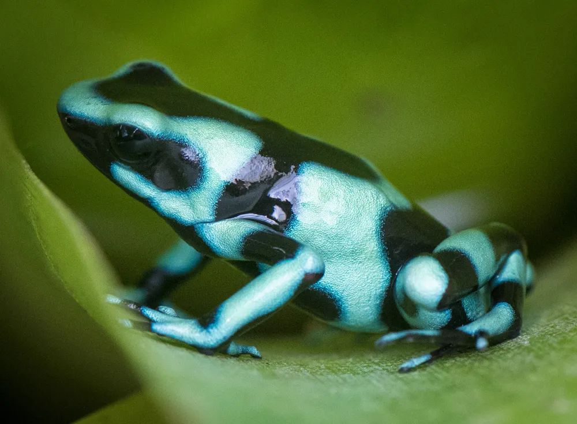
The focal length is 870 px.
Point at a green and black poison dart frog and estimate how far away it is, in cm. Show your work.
Pixel: (289, 224)
Opposite edges: (57, 110), (518, 328)
Span in pixels = √((518 − 57)² + (328 − 110)²) = 510 px
Real span ≈ 3.4 cm
Depth = focal length × real span ÷ span in pixels = 870 × 3.4 ÷ 510 = 5.8 cm
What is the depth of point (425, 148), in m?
0.073
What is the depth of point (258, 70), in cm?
6.6
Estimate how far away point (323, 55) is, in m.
0.068
